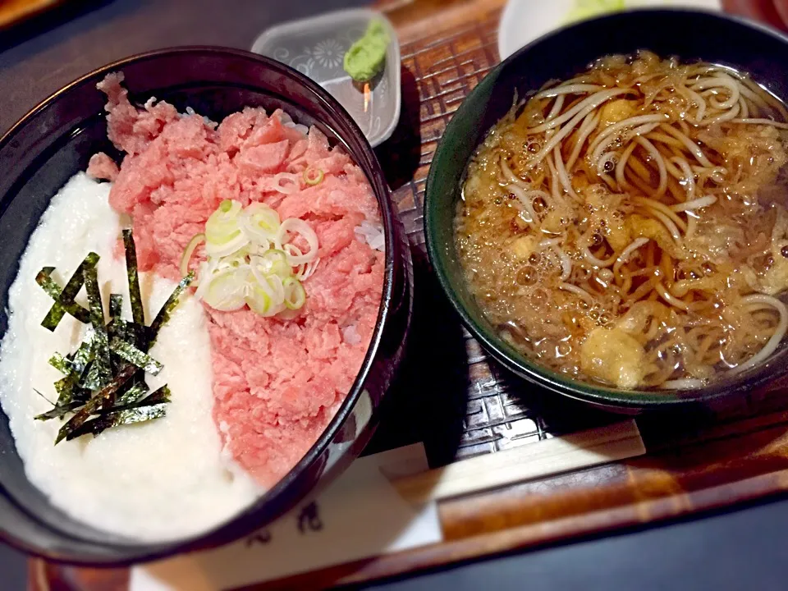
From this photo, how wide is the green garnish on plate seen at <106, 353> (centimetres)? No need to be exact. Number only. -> 4
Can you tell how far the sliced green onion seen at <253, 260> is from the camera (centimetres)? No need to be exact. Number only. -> 28
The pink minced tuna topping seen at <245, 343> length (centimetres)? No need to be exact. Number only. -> 14
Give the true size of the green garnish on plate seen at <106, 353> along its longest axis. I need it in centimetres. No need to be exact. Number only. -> 7
